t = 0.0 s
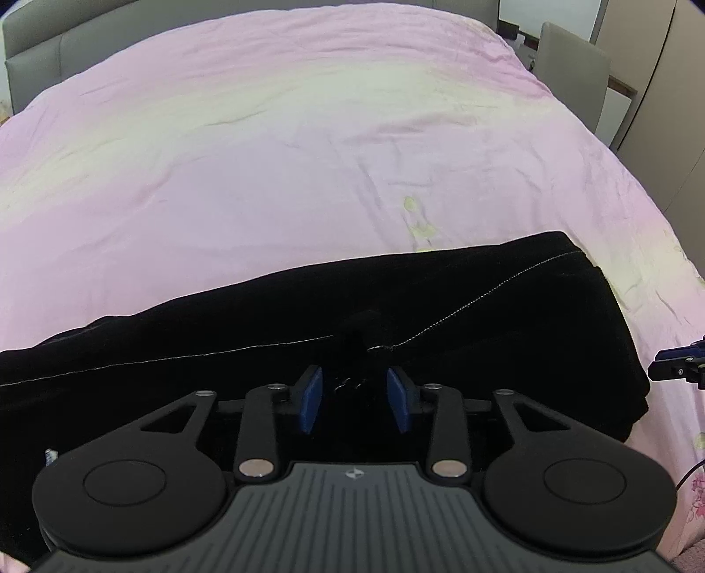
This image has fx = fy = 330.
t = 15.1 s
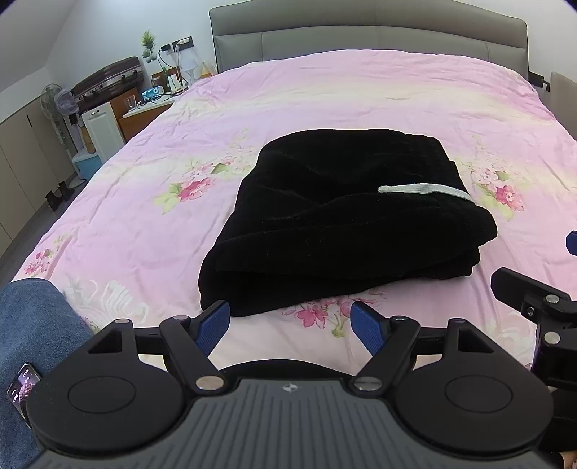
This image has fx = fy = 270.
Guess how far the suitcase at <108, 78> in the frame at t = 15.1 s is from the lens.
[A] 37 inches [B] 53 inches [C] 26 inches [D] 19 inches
[B] 53 inches
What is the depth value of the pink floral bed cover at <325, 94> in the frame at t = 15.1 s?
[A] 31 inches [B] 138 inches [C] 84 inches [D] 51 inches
[A] 31 inches
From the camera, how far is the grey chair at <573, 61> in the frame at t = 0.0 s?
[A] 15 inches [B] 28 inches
[B] 28 inches
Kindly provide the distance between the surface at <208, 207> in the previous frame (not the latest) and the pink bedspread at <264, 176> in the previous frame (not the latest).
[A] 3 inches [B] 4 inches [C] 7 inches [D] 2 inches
[A] 3 inches
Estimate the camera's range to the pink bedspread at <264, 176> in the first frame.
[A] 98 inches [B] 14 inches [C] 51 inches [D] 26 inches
[B] 14 inches
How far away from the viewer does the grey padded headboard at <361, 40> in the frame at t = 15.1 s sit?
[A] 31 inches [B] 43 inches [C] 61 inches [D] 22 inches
[B] 43 inches
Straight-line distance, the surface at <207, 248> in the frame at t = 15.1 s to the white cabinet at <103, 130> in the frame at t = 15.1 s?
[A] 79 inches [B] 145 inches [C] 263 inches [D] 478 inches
[A] 79 inches
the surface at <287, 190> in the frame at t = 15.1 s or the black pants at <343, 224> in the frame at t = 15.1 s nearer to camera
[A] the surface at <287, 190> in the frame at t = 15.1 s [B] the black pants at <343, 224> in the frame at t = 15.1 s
[B] the black pants at <343, 224> in the frame at t = 15.1 s
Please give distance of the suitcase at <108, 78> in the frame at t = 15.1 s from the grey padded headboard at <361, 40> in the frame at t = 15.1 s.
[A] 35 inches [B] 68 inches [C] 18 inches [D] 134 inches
[B] 68 inches
